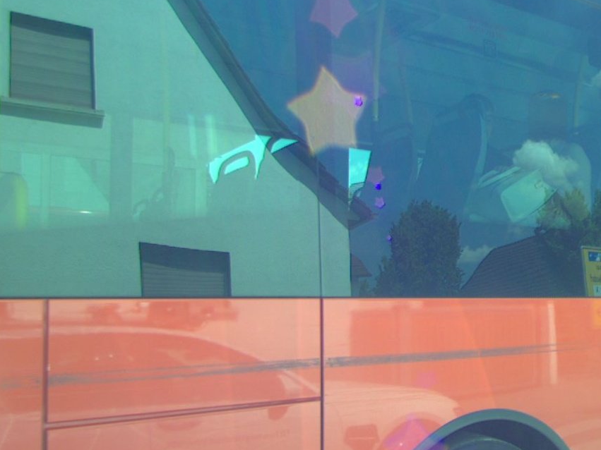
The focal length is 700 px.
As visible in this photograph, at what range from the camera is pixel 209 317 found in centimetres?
191

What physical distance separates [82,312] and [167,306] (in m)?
0.20

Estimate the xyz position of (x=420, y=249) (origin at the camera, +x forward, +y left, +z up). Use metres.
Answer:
(2.34, -0.41, -0.08)

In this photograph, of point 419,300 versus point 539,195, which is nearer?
point 419,300

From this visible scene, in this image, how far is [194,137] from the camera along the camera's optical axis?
79.3 inches

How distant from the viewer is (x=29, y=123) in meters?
1.83

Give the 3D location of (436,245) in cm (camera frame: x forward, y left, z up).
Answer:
(246, -49, -7)

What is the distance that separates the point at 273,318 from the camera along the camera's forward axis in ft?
6.70

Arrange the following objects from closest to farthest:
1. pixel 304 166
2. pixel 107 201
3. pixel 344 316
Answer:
pixel 107 201 → pixel 344 316 → pixel 304 166

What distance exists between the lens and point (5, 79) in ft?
6.00

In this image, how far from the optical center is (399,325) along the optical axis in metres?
2.26

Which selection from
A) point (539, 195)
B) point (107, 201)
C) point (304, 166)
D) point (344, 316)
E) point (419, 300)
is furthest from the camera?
point (539, 195)

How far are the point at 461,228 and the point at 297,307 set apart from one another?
73 cm

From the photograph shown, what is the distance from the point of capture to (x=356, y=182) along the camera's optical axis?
236 cm

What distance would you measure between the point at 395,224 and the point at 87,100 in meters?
1.01

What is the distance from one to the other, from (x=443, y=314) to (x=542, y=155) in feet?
4.18

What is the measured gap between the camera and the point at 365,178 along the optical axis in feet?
7.53

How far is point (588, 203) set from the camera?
286cm

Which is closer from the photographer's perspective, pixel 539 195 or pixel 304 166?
pixel 304 166

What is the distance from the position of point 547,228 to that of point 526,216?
0.17 m

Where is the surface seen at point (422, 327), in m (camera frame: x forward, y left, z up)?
(2.31, -0.41, -0.33)

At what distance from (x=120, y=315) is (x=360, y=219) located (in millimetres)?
774
